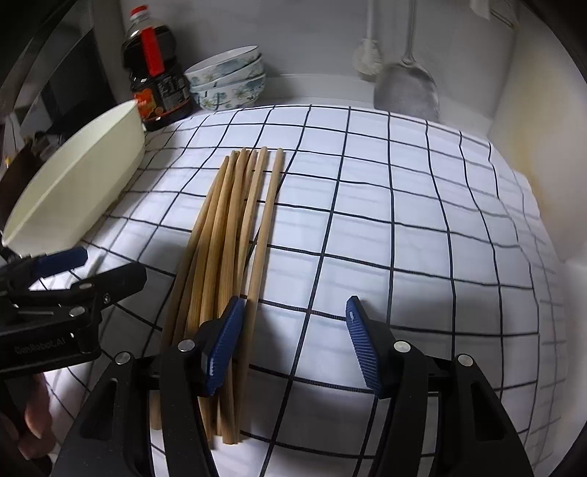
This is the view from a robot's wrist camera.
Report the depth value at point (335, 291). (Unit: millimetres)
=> 131
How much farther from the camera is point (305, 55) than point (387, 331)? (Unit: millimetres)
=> 184
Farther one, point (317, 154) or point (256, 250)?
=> point (317, 154)
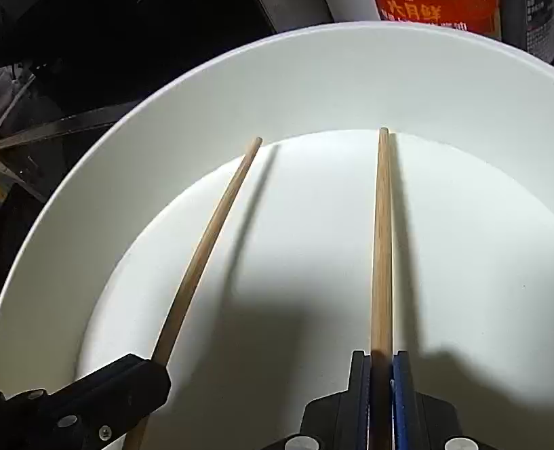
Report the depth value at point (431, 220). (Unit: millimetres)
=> 157
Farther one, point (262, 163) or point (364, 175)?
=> point (262, 163)
